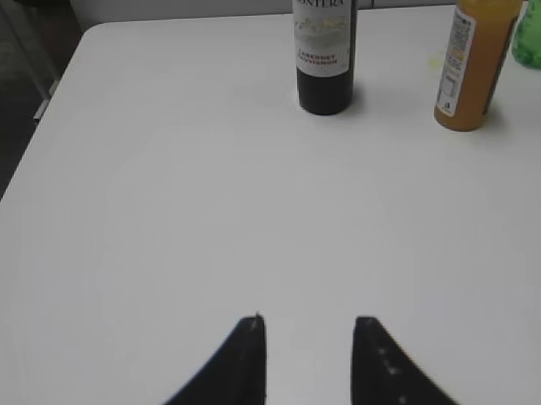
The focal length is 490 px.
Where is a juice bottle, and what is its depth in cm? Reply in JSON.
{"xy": [482, 22], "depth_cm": 40.8}
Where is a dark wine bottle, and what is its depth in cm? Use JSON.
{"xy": [324, 22], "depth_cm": 43.4}
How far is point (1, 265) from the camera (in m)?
0.43
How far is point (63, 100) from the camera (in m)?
0.58
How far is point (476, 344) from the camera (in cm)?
35.0
